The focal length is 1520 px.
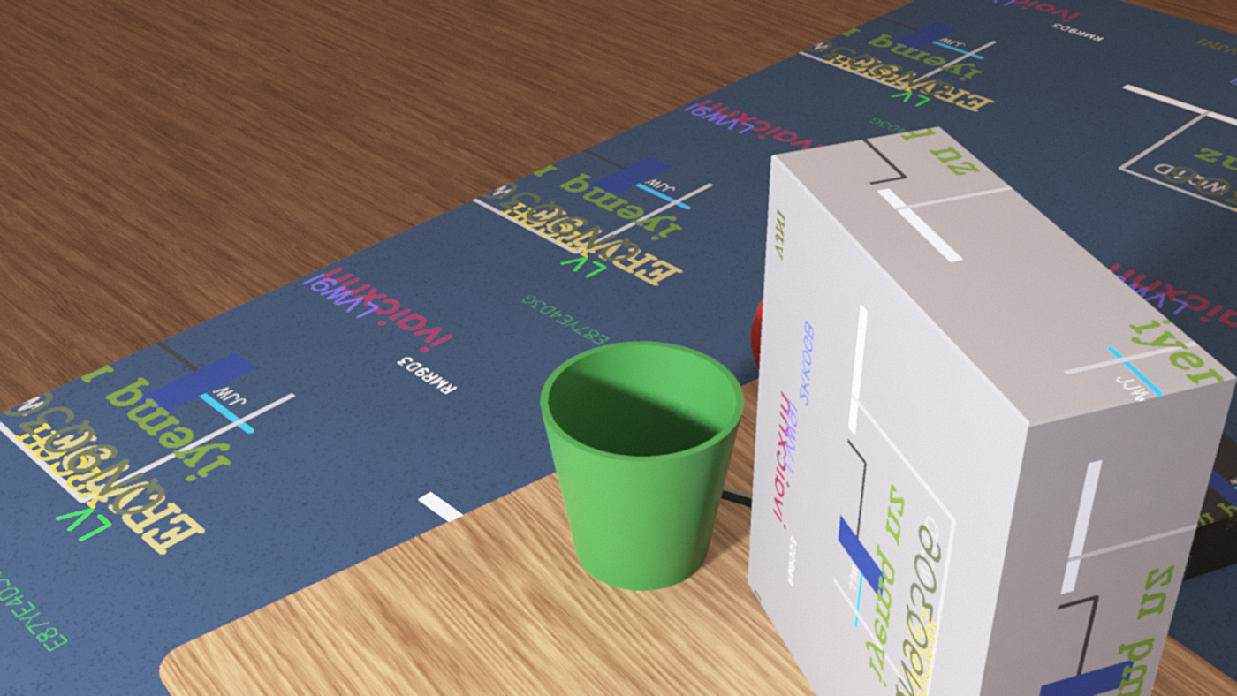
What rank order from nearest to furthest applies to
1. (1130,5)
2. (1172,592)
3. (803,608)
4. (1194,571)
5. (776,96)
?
(1172,592) → (803,608) → (1194,571) → (776,96) → (1130,5)

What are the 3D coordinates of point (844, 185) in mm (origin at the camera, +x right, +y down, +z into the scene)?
(73, -52, 491)

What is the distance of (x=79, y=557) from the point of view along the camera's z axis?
0.635 meters

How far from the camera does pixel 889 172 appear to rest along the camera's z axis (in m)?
0.498

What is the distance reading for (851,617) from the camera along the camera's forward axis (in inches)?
20.52

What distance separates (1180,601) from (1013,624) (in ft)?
0.708

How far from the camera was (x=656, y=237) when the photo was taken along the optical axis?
33.51 inches

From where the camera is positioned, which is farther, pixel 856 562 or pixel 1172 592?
pixel 856 562

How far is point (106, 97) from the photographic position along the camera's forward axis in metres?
2.603

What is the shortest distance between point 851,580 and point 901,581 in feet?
0.132

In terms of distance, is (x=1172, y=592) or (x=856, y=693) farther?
(x=856, y=693)

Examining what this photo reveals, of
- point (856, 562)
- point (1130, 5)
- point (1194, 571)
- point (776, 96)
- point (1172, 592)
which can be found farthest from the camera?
point (1130, 5)

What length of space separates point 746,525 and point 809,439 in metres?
0.131

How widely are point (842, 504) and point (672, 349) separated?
5.38 inches

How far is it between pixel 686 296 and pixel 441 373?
14.0 centimetres

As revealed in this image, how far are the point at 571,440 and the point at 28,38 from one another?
2.560 m

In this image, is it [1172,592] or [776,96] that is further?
[776,96]

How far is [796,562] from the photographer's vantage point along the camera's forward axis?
56.1 cm

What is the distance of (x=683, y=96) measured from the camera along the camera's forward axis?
259.1 cm

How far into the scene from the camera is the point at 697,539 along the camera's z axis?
1.993ft

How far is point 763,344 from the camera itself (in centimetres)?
55.0

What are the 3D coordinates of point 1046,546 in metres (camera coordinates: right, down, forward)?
(0.116, 0.054, 0.414)

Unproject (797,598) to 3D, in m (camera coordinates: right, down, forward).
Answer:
(0.067, 0.093, 0.567)
